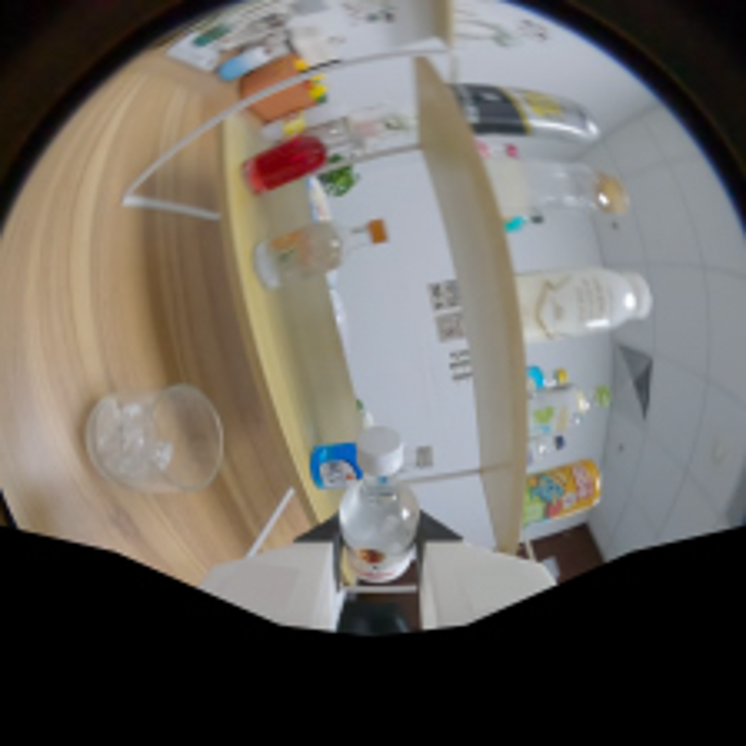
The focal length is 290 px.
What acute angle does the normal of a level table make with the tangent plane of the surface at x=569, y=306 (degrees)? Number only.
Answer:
1
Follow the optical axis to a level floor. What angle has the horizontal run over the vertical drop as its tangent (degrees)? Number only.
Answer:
78
